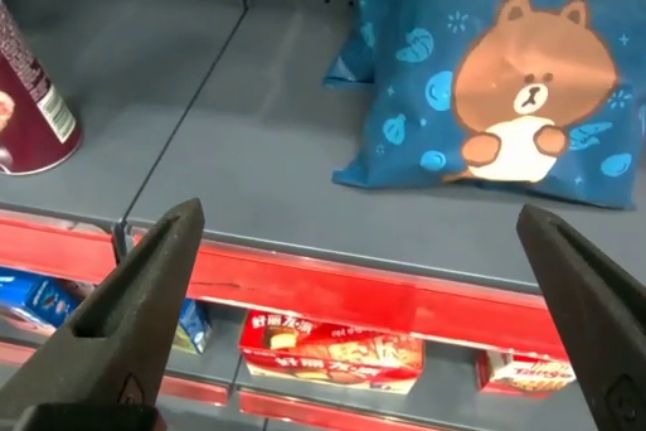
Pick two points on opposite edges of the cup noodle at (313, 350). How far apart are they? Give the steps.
Actual size ≈ 23.7 cm
Edges: (240, 340), (422, 367)
Apparent size = √((422 − 240)² + (367 − 340)²) = 184 px
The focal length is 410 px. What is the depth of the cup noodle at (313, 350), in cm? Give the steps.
Depth = focal length × actual size ÷ apparent size = 410 × 23.7 ÷ 184 = 52.8 cm
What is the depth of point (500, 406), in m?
0.60
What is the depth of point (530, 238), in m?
0.12
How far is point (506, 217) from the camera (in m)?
0.28
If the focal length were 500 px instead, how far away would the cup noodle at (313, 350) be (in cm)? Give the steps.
Depth = focal length × actual size ÷ apparent size = 500 × 23.7 ÷ 184 = 64.4 cm
